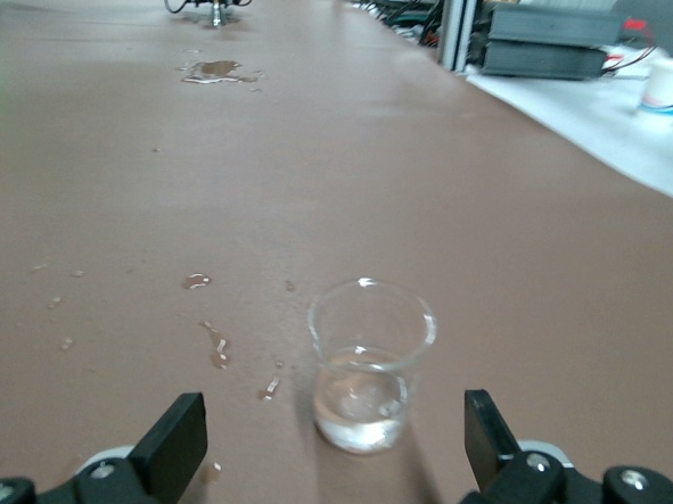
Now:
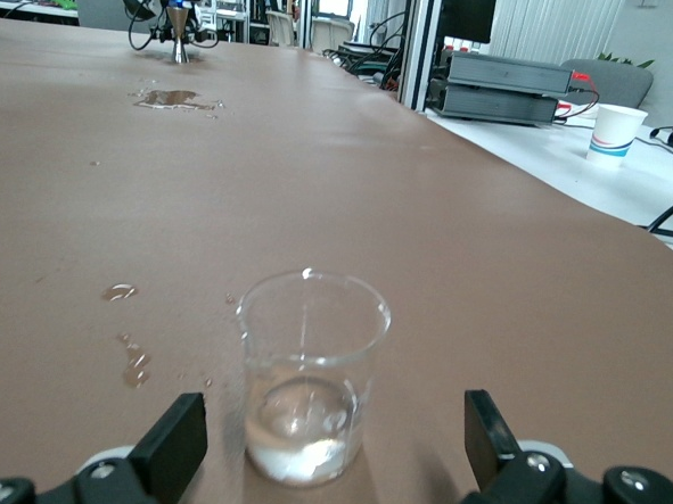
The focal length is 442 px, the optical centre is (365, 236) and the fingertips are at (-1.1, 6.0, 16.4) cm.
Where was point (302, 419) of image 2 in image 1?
[361, 403]
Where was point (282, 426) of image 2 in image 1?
[345, 407]
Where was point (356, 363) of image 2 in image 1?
[406, 367]
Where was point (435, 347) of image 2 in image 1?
[473, 332]
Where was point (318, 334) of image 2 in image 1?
[374, 335]
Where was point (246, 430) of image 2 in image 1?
[315, 407]
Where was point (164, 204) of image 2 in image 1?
[223, 191]
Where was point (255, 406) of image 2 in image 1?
[322, 390]
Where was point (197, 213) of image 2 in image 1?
[253, 199]
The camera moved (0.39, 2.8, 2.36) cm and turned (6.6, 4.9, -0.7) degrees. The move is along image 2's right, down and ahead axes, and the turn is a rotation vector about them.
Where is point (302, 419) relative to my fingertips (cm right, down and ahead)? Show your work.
Match in image 1: (361, 403)
Lens distortion: small
With the camera's turn undone = (361, 403) rotated by (-6.6, -4.9, 0.7) degrees = (319, 465)
Disparity in y = 465 - 419 = 46 px
Pixels from centre = 465 - 236 = 229 px
Depth = (focal length · move down - pixels from centre · move ahead) / disparity = (442 · 2.8 - 229 · 2.36) / 46 = (1237.6 - 540.44) / 46 = 697.16 / 46 = 15.2 cm
Right of the camera = (x - centre x) · depth / focal length = (302 - 365) · 15.2 / 442 = -2.2 cm
Down from the camera = (y - centre y) · depth / focal length = (419 - 236) · 15.2 / 442 = 6.3 cm
Offset = (right, down, depth) - fingertips = (-2.2, 6.3, 15.2) - (-1.1, 6.0, 16.4) = (-1.1, 0.3, -1.2) cm
Would the fingertips close on that exact spot? yes
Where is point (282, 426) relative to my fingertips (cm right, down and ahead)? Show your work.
Match in image 1: (345, 407)
Lens distortion: small
With the camera's turn undone = (345, 407) rotated by (-6.6, -4.9, 0.7) degrees = (302, 470)
Disparity in y = 470 - 426 = 44 px
Pixels from centre = 470 - 236 = 234 px
Depth = (focal length · move down - pixels from centre · move ahead) / disparity = (442 · 2.8 - 234 · 2.36) / 44 = (1237.6 - 552.24) / 44 = 685.36 / 44 = 15.6 cm
Right of the camera = (x - centre x) · depth / focal length = (282 - 365) · 15.6 / 442 = -2.9 cm
Down from the camera = (y - centre y) · depth / focal length = (426 - 236) · 15.6 / 442 = 6.7 cm
Offset = (right, down, depth) - fingertips = (-2.9, 6.7, 15.6) - (-1.1, 6.0, 16.4) = (-1.8, 0.7, -0.8) cm
Would the fingertips close on that exact spot? yes
